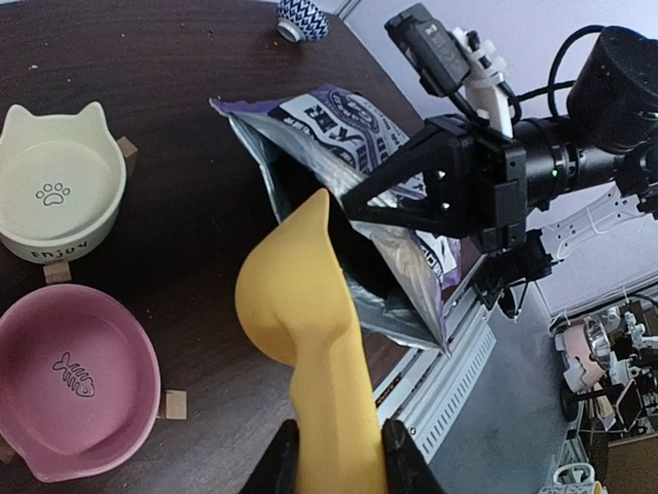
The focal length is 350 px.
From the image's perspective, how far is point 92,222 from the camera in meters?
0.233

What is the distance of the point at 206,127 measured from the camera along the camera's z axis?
380mm

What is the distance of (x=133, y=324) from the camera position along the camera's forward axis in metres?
0.208

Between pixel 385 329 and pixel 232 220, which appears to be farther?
pixel 232 220

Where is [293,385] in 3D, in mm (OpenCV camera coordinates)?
(-13, 37, 94)

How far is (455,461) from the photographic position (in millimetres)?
399

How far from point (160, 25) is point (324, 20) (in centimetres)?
28.3

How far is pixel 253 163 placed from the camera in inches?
15.83

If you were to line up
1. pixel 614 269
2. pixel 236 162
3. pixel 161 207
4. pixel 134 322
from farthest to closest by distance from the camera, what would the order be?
1. pixel 614 269
2. pixel 236 162
3. pixel 161 207
4. pixel 134 322

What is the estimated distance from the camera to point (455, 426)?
0.425 meters

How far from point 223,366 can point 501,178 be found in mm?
263

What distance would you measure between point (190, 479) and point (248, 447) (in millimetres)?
60

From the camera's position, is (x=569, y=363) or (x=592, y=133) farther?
(x=569, y=363)

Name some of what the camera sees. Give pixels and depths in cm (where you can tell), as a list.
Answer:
- cream cat-eared ceramic bowl (52, 191): 22.1 cm
- pink cat-eared ceramic bowl (72, 376): 18.8 cm
- purple-and-white printed bag (338, 117)
- yellow plastic scoop (298, 298): 11.2 cm

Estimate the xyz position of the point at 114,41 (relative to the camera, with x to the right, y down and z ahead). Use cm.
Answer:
(-30.1, -29.1, 33.7)

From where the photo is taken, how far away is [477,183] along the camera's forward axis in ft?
0.621

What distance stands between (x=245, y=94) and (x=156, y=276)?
11.71 inches

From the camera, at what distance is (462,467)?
40.0 cm
